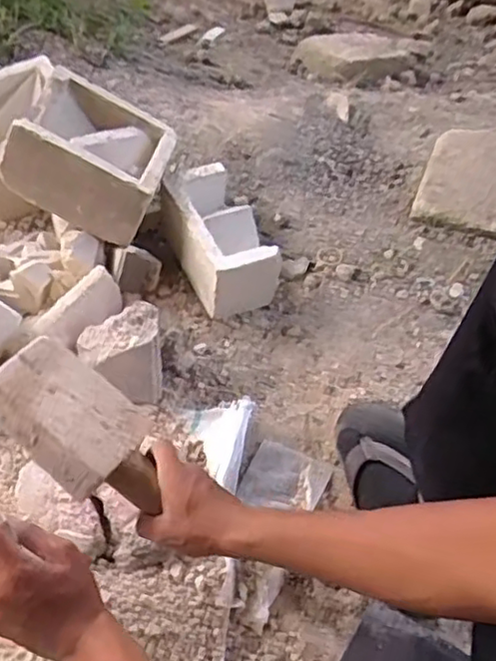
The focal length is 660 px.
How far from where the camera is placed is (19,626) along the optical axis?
43.7 centimetres

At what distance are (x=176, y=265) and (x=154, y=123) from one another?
0.209 m

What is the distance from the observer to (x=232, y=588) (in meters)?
0.713

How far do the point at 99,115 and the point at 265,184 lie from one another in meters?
0.280

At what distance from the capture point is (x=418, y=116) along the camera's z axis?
1.325 meters

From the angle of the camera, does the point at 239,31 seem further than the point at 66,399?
Yes

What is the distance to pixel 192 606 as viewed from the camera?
0.684 m

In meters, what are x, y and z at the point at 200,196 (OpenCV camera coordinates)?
(-0.074, -0.185, 1.025)

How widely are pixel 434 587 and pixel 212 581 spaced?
32.4cm

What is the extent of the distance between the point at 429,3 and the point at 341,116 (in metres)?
0.912

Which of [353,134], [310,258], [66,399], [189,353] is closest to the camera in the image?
[66,399]

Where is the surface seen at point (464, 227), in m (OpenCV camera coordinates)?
(0.318, -0.140, 1.072)

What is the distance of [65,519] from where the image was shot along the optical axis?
0.715m

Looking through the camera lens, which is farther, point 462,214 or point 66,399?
point 462,214

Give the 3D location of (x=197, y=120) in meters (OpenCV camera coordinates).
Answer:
(-0.093, -0.346, 1.231)

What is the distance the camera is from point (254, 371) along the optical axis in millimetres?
937

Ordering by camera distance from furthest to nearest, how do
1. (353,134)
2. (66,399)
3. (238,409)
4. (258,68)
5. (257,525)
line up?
1. (258,68)
2. (353,134)
3. (238,409)
4. (66,399)
5. (257,525)

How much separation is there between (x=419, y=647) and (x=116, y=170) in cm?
70.3

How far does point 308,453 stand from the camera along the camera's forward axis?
0.847m

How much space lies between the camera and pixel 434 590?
0.446m

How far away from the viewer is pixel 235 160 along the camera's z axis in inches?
45.65

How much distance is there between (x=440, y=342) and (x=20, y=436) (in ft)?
2.040

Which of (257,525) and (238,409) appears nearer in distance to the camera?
(257,525)
